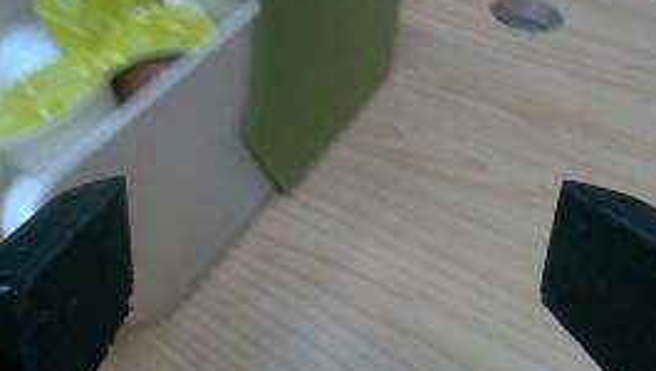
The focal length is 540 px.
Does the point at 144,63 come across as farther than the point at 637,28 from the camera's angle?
No

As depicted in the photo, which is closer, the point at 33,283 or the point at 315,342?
the point at 33,283

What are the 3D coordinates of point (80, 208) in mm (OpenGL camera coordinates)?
(-37, -4, -78)

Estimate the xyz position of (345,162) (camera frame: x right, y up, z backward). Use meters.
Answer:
(0.009, 0.013, -0.294)

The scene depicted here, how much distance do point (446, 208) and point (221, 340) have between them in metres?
0.129

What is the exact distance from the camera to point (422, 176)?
11.41 inches

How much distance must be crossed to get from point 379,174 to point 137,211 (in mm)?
147

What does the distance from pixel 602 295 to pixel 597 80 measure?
12.12 inches

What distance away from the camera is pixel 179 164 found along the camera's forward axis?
0.183 meters

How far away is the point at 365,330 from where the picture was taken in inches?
9.03

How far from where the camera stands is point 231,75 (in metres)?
0.185

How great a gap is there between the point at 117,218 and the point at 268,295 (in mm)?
158

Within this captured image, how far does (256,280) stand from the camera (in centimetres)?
24.1

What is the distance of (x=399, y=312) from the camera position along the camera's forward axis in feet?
0.773

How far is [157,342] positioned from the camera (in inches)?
8.60

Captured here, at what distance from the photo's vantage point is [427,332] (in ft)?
0.755

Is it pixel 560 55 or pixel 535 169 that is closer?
pixel 535 169

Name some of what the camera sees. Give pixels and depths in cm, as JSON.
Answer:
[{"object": "box", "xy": [169, 142], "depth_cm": 17.2}]
